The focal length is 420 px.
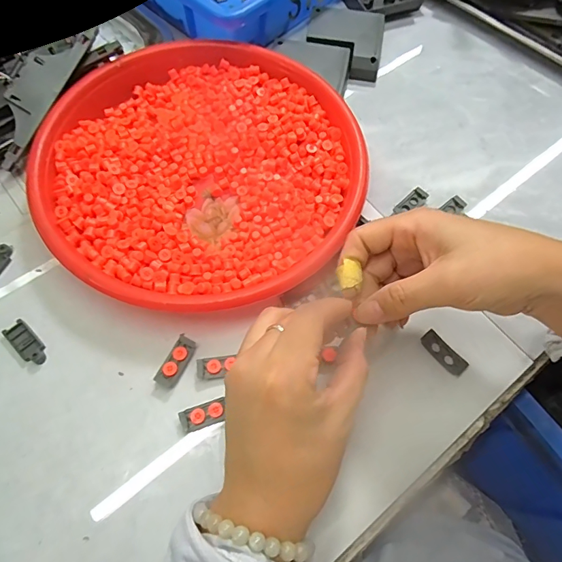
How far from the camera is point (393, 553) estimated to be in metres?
0.34

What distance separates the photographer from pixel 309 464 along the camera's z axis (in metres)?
0.19

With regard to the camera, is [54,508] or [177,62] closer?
[54,508]

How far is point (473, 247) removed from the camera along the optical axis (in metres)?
0.22

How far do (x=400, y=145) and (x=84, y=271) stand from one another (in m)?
0.29

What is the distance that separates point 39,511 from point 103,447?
0.05 meters

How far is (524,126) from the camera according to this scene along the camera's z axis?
15.55 inches

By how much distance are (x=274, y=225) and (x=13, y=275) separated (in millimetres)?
200

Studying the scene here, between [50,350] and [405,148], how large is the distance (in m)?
0.33

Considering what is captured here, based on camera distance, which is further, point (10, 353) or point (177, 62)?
point (177, 62)

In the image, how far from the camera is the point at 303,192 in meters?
0.34

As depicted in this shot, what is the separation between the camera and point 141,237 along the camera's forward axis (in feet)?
1.01

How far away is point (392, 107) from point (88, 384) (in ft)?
1.16

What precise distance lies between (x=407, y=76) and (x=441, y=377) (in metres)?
0.30

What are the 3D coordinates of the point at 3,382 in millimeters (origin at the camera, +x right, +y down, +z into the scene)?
(-186, 68, 282)

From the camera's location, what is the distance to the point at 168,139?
1.145 ft

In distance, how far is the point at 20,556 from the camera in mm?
240

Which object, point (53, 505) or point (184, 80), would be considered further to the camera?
point (184, 80)

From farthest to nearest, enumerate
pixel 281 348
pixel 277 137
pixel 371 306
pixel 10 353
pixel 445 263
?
pixel 277 137 > pixel 10 353 > pixel 371 306 > pixel 445 263 > pixel 281 348

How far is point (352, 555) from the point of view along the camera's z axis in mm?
253

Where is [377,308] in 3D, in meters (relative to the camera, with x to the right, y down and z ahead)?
(0.055, 0.016, 0.239)

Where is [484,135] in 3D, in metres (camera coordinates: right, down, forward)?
(0.187, -0.134, 0.386)

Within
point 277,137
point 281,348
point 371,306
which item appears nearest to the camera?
point 281,348
